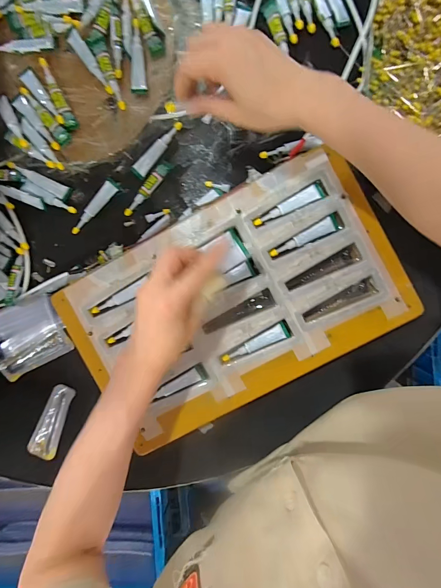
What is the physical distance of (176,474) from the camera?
1.343 ft

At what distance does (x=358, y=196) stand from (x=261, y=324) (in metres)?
0.183

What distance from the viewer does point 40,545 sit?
0.920 ft

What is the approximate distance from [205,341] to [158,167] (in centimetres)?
23.0

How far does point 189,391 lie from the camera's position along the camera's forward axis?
381mm

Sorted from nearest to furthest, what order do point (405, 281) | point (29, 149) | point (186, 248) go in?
point (186, 248), point (405, 281), point (29, 149)

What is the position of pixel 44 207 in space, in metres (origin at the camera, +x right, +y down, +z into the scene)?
(-0.233, -0.115, 0.412)

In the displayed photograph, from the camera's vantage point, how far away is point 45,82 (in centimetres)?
39.5

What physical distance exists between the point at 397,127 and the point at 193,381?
1.064ft

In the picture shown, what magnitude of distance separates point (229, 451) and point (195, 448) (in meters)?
0.047

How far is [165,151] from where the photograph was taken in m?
0.400

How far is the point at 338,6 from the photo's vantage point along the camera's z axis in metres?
0.378

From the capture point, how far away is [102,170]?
16.27 inches

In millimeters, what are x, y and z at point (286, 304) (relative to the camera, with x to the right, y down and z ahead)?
(78, 12, 366)

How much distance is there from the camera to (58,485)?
0.295m

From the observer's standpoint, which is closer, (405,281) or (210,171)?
(405,281)

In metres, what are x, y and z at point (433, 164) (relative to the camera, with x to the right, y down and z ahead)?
(0.166, -0.101, 0.241)

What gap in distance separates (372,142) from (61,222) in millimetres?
372

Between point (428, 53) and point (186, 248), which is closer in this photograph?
point (186, 248)

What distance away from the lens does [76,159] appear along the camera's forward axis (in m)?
0.408

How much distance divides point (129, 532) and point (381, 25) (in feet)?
3.162

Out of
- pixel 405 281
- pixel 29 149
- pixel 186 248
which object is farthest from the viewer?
pixel 29 149
